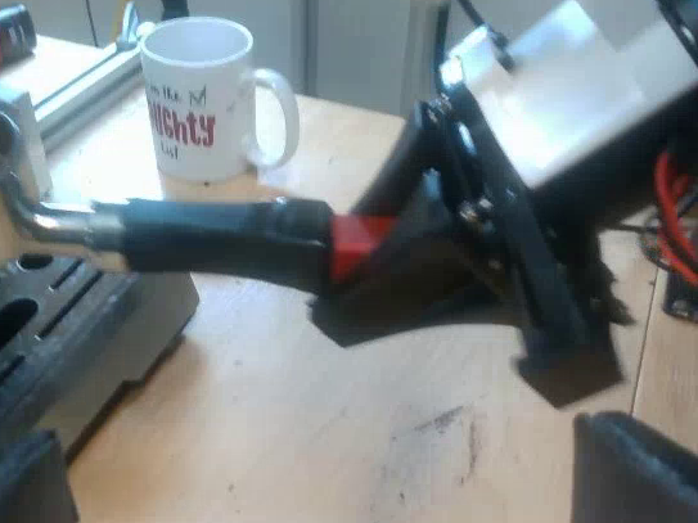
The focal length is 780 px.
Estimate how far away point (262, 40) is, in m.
1.308
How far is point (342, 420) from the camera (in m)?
0.423
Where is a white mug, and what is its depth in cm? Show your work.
Location: (202, 80)
Edge pixels: (209, 19), (233, 175)
Size in the image = √((233 − 209)² + (175 − 19)²) = 158 px
Real size ≈ 11.8 cm
Depth = focal length × real size ÷ size in the image = 780 × 11.8 ÷ 158 = 58.3 cm
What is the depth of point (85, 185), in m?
0.589
